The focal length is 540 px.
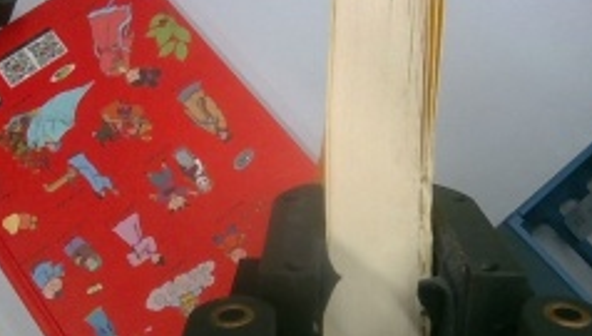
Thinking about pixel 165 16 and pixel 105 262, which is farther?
pixel 165 16

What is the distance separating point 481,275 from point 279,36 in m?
0.31

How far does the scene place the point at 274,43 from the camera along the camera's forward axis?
1.188ft

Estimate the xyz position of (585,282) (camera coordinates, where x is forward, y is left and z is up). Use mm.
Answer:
(296, -164, -65)

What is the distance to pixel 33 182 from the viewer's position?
324mm

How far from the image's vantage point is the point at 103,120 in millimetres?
335

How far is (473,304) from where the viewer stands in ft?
0.24

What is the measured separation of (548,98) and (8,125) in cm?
33.7

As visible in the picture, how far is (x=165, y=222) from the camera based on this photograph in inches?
12.26

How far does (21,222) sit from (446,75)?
273 mm

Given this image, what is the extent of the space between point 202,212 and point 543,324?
260 millimetres

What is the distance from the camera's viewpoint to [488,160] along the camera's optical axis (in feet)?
1.07

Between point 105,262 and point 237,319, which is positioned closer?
point 237,319

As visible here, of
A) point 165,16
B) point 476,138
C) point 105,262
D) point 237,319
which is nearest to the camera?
point 237,319

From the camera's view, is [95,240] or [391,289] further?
[95,240]

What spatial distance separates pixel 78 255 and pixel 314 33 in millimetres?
201

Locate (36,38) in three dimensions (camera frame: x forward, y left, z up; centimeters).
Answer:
(35.8, 16.7, 8.3)

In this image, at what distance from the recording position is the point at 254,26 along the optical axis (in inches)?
14.47

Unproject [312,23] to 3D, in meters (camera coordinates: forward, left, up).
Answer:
(0.366, -0.011, 0.096)

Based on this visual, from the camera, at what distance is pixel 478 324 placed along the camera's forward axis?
0.07 metres

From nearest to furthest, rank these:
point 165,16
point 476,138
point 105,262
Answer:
point 105,262
point 476,138
point 165,16

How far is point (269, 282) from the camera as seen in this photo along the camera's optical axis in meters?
0.08

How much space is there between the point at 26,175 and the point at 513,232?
0.893 feet
